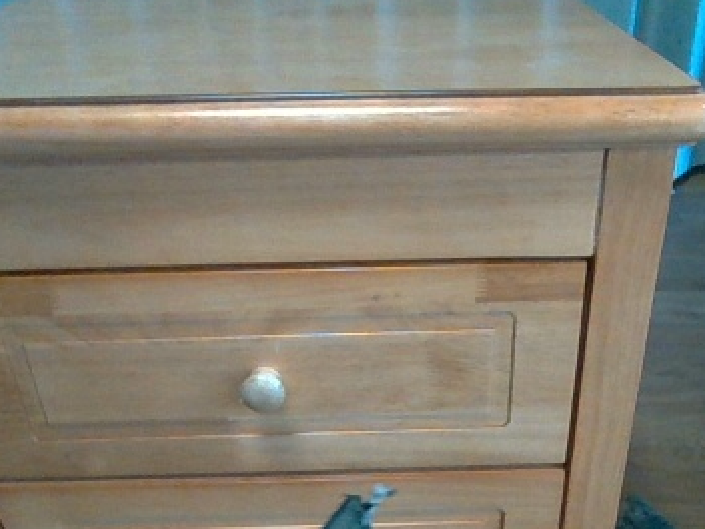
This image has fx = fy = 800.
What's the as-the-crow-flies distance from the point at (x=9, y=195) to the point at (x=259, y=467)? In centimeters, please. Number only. 21.6
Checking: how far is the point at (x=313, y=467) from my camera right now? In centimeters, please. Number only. 50.2
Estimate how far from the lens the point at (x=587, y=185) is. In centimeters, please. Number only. 41.0
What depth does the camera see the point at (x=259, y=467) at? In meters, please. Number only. 0.503
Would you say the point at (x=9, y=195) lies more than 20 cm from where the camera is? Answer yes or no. Yes.
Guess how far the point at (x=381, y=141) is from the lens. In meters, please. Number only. 0.392
